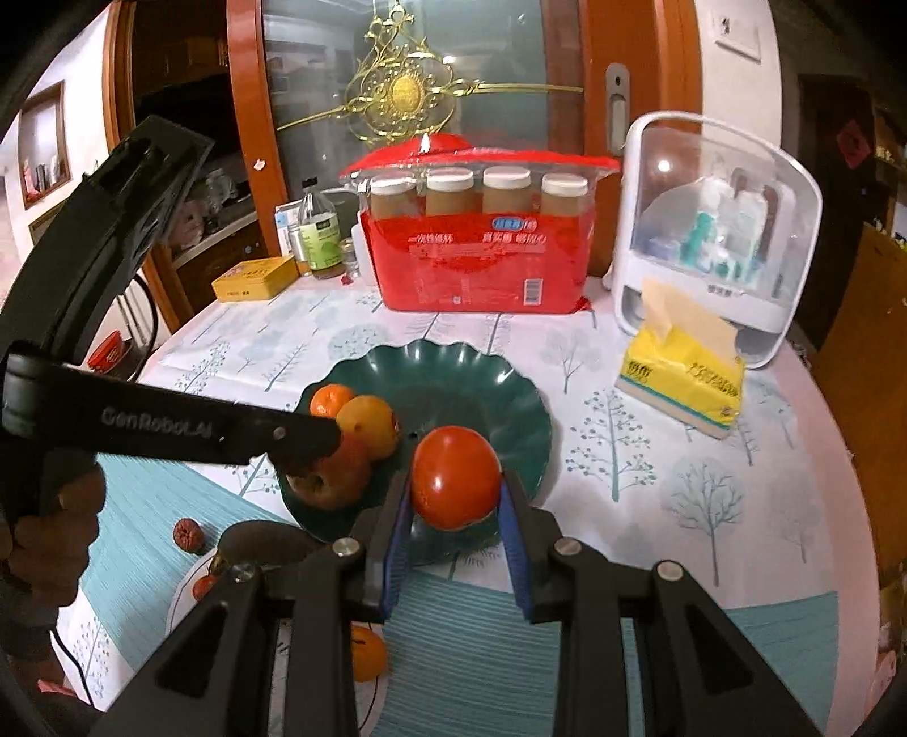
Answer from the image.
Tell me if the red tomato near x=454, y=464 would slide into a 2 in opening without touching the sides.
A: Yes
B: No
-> A: Yes
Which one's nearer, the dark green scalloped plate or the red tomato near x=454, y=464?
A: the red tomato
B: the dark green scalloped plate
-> A: the red tomato
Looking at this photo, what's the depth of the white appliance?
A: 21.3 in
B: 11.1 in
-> B: 11.1 in
